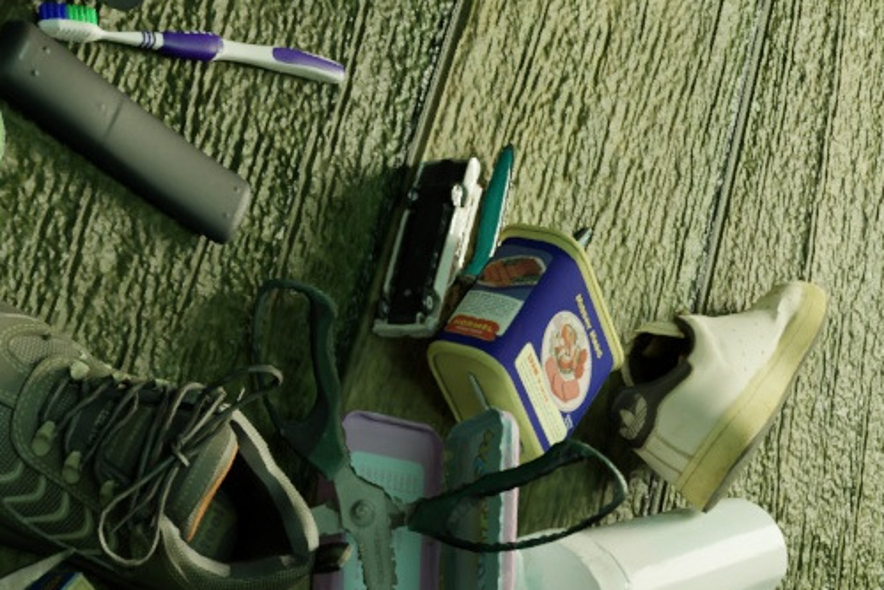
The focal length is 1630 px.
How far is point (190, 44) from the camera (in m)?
0.841
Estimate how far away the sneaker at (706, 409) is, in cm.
103.1
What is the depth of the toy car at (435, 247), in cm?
91.9
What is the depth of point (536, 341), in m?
0.888
